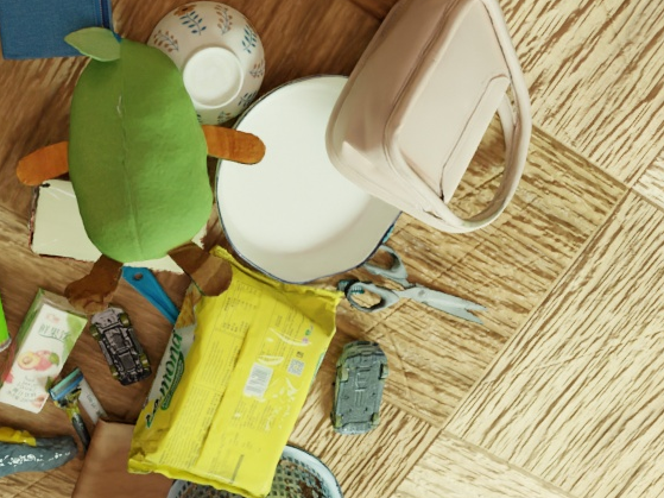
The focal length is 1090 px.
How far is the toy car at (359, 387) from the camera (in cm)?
120.0
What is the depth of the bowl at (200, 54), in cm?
100.2
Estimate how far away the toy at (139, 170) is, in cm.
96.3
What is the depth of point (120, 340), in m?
1.12
